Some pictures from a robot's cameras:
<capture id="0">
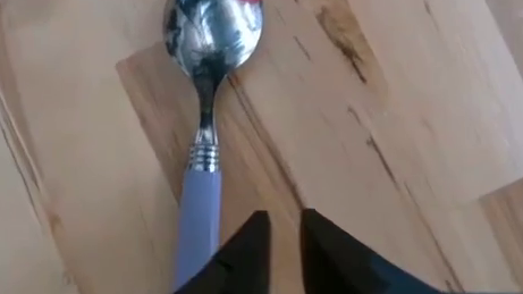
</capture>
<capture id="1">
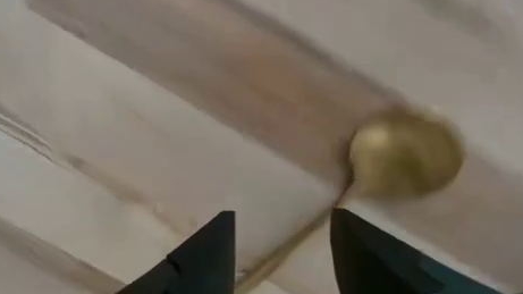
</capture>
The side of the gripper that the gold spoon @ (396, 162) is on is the right.
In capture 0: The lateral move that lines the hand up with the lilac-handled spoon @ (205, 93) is 1.0 inches left.
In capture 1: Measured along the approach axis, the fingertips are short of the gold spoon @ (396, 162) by 1.7 inches.
